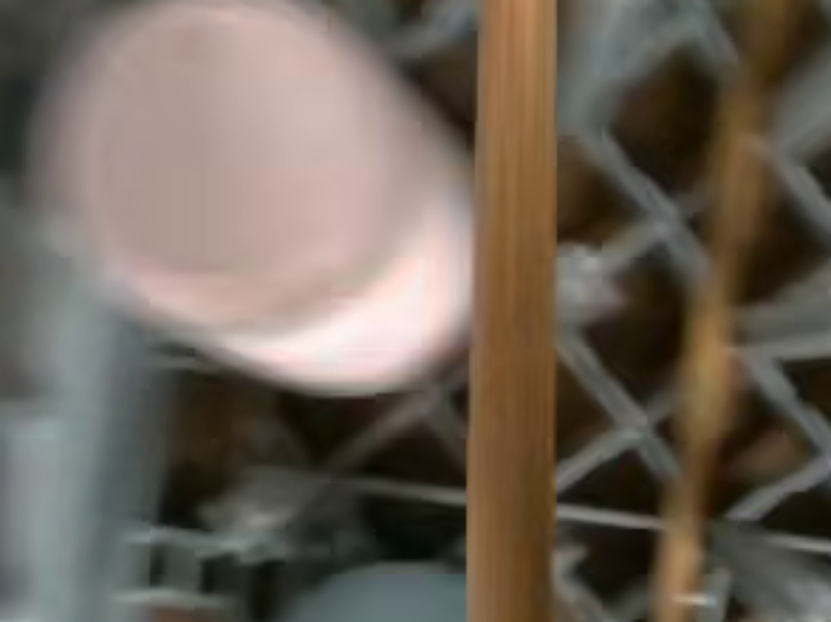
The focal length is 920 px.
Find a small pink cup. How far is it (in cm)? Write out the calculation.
Position in the image: (250, 173)
Edges: (145, 315), (389, 71)
Size in pixels = sqrt((389 - 145)^2 + (315 - 71)^2) = 345 px
Real size ≈ 5.8 cm
Depth = focal length * real size / size in pixels = 920 * 5.8 / 345 = 15.5 cm
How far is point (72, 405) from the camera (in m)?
0.19
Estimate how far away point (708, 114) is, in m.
0.25
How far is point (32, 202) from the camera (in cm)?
16.4
